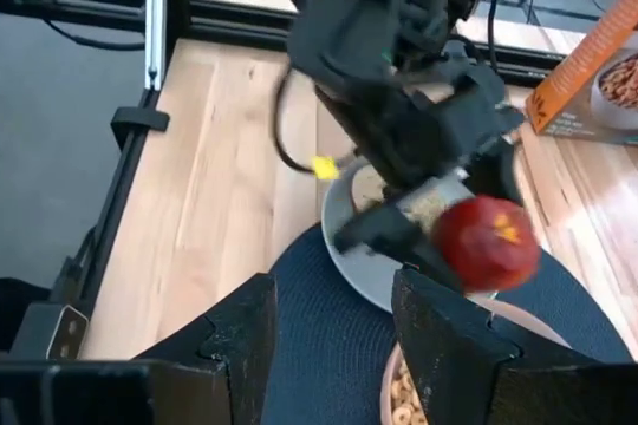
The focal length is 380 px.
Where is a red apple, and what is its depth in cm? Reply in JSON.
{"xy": [483, 235], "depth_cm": 28.1}
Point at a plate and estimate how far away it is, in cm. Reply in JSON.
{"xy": [368, 269], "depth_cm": 36.4}
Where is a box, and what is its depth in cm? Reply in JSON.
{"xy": [609, 98], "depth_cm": 47.5}
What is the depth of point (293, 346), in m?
0.335
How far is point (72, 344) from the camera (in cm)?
29.0
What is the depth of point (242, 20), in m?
0.553
